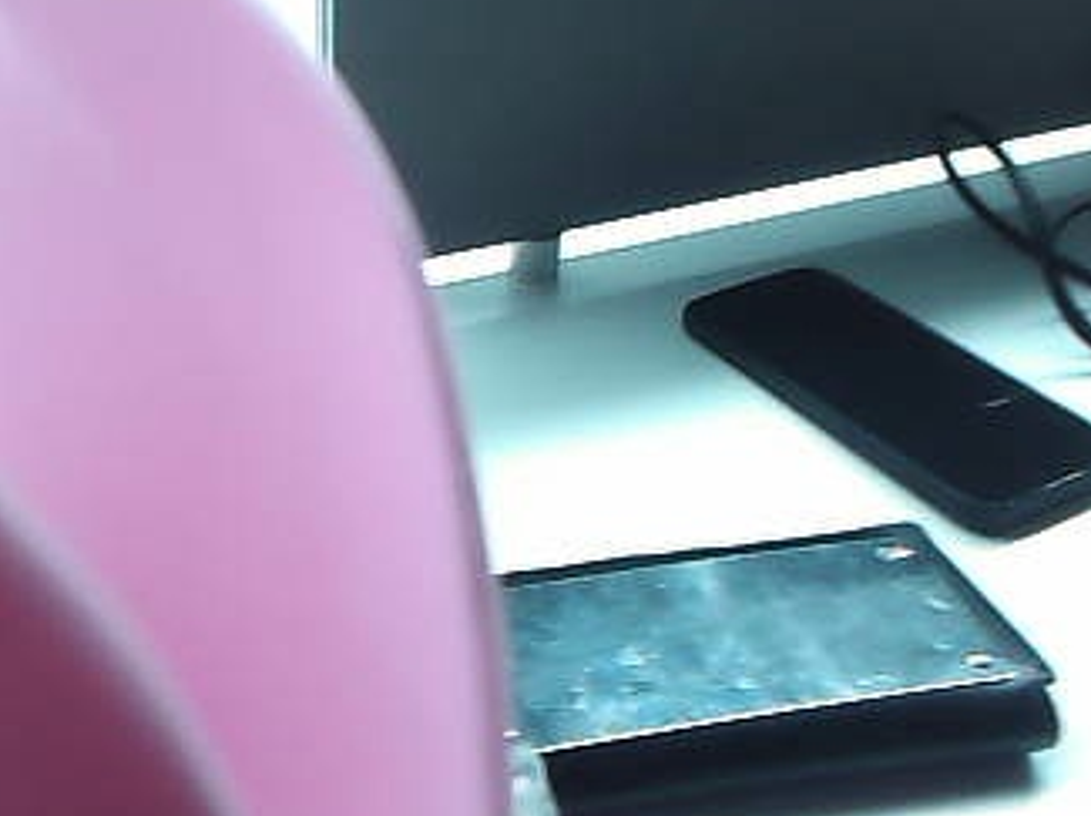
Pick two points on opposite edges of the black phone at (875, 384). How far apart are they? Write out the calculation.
True size ≈ 16.6 cm
Opposite edges: (718, 292), (1083, 506)
Size in the image = √((1083 - 718)² + (506 - 292)²) = 423 px
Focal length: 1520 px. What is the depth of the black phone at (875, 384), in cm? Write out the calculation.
Depth = focal length × true size / size in the image = 1520 × 16.6 / 423 = 59.7 cm
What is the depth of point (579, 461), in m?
0.560
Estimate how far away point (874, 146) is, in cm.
71.9
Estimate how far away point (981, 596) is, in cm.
45.7
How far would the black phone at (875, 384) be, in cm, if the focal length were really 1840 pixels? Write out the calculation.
Depth = focal length × true size / size in the image = 1840 × 16.6 / 423 = 72.2 cm
